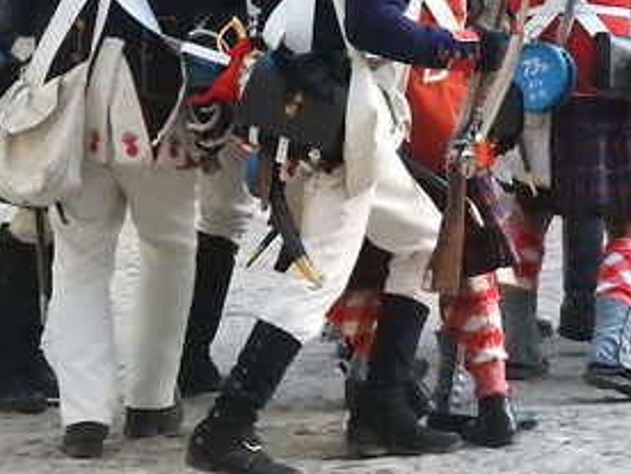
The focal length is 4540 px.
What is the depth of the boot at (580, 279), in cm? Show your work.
Edge pixels: (583, 217), (578, 341)
Actual span ≈ 38.3 cm
Apparent span = √((583 - 578)² + (341 - 217)²) = 124 px
Distance from the camera = focal length · actual span / apparent span = 4540 · 38.3 / 124 = 1402.3 cm
